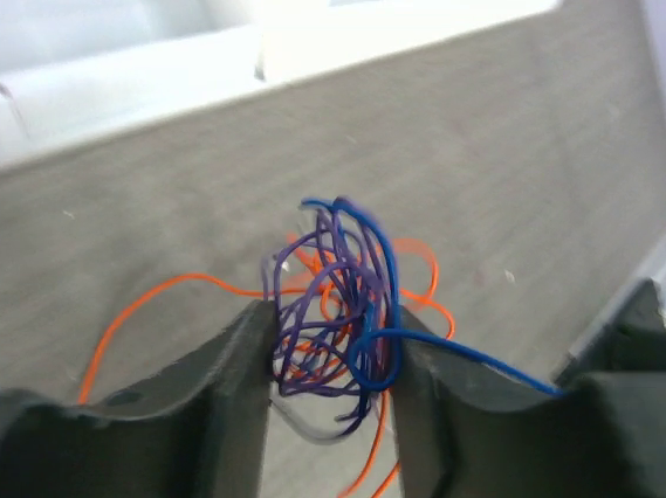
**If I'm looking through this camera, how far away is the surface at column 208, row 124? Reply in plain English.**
It's roughly 21.3 centimetres from the lens.

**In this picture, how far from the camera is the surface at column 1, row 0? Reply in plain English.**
Roughly 16.9 centimetres from the viewpoint.

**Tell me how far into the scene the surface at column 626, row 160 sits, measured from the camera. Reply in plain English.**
It's about 45.7 centimetres away.

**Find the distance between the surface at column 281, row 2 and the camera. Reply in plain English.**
Close to 17.3 centimetres.

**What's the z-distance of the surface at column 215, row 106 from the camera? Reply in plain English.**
The surface at column 215, row 106 sits about 21.5 centimetres away.

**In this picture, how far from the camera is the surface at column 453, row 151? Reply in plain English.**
The camera is 30.7 centimetres from the surface at column 453, row 151.

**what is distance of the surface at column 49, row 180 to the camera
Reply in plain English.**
17.6 centimetres.

